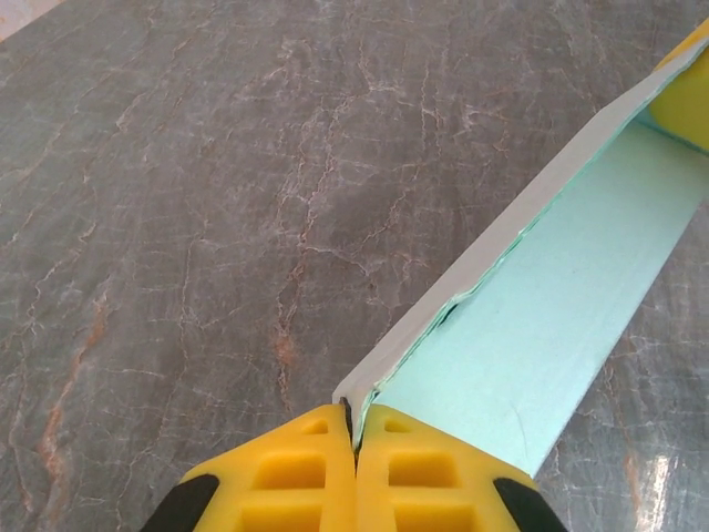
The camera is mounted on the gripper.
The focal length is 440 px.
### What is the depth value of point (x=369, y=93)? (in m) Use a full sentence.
From the viewpoint of this photo, point (x=369, y=93) is 0.320 m away.

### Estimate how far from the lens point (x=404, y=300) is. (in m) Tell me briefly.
The depth at point (x=404, y=300) is 0.235 m.

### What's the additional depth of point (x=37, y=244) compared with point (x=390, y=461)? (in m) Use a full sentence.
How much farther point (x=37, y=244) is than point (x=390, y=461) from the camera: 0.184 m.

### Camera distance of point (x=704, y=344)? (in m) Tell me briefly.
Point (x=704, y=344) is at a depth of 0.222 m.

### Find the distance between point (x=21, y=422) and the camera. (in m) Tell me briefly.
The picture puts point (x=21, y=422) at a depth of 0.203 m.

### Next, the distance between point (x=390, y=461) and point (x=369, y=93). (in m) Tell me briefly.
The 3D distance between point (x=390, y=461) and point (x=369, y=93) comes to 0.298 m.

